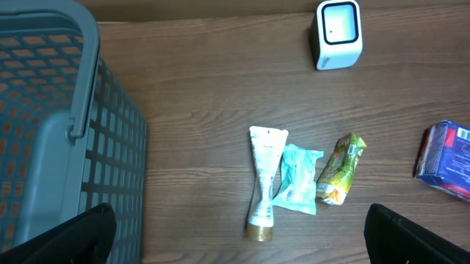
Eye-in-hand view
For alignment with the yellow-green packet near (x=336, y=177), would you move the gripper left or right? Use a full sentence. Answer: The side of the gripper that the yellow-green packet near (x=336, y=177) is on is the right.
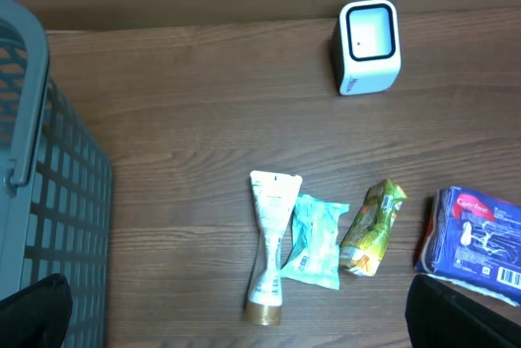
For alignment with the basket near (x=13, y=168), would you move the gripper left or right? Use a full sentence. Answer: The side of the gripper that the basket near (x=13, y=168) is on is the left.
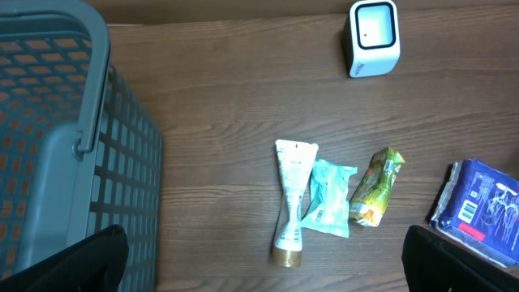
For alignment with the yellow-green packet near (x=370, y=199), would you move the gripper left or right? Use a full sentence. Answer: The side of the gripper that the yellow-green packet near (x=370, y=199) is on is the right.
